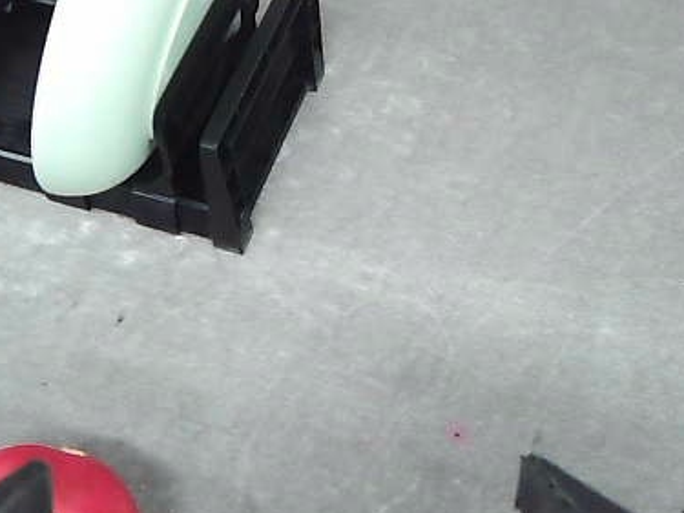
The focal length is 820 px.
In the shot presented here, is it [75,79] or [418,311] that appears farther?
[418,311]

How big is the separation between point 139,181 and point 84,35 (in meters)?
0.13

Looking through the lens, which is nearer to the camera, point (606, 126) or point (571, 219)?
point (571, 219)

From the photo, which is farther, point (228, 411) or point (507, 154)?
point (507, 154)

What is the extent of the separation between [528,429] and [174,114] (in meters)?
0.20

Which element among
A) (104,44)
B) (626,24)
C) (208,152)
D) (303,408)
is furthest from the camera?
(626,24)

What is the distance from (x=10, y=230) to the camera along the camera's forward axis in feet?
1.32

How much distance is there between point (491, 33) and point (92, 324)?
0.26m

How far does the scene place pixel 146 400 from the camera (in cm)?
35.3

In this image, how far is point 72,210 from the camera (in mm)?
408

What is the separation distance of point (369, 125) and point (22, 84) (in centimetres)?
19.0

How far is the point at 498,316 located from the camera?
1.215 feet

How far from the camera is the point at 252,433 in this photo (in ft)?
1.13

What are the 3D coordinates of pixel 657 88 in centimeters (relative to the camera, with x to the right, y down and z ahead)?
(15.9, -8.5, 43.6)

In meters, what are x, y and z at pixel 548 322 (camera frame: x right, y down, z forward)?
(0.090, 0.029, 0.368)

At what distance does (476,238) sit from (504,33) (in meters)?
0.13

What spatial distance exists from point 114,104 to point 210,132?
4.7 cm

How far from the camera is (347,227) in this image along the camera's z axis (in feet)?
1.31

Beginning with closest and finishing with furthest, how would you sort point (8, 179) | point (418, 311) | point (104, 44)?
point (104, 44) → point (418, 311) → point (8, 179)

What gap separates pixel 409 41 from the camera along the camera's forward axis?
0.46m

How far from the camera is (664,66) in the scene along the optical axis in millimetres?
444

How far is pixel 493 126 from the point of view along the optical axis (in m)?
0.43

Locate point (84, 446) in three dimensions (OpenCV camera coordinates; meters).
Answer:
(-0.109, 0.081, 0.343)
